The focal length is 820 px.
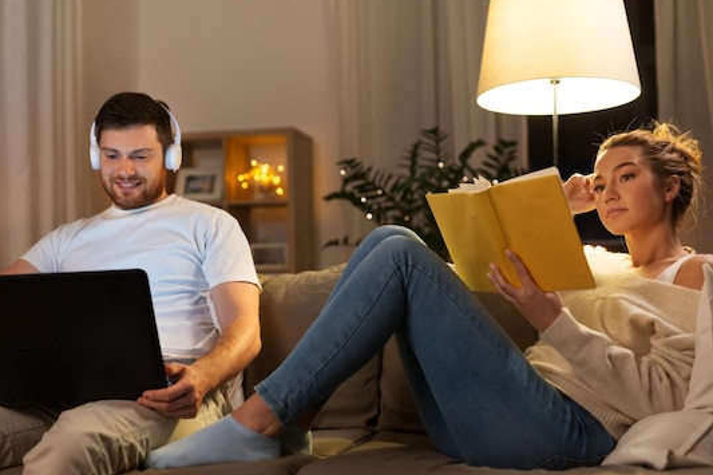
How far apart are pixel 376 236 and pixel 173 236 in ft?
1.67

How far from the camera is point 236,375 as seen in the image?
5.57ft

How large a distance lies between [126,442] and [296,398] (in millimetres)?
297

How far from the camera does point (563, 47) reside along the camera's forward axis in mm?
2164

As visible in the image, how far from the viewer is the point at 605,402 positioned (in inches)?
52.9

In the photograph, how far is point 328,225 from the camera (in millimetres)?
3986

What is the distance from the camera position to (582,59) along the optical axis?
2164mm

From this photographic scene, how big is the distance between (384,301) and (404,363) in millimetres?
195

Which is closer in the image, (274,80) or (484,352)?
(484,352)

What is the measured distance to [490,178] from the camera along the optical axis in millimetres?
3512

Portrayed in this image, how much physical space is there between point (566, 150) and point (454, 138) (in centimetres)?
53

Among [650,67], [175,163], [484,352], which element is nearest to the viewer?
[484,352]

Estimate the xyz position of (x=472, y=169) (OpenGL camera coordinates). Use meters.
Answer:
(0.50, 0.29, -3.52)

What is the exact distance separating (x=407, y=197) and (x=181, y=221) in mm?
1796

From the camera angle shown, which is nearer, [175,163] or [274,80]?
[175,163]

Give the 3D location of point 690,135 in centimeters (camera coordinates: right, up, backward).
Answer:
(142, 43, -350)

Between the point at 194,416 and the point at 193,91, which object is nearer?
the point at 194,416

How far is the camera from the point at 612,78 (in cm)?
219

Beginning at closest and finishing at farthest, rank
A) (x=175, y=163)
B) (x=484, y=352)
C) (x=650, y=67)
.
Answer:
(x=484, y=352) < (x=175, y=163) < (x=650, y=67)

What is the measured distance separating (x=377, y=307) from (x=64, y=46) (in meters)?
2.63

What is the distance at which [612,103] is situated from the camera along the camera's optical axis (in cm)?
246

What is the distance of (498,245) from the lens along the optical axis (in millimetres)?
1370

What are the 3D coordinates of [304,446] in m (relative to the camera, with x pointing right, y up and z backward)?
(-0.10, -0.39, -1.53)
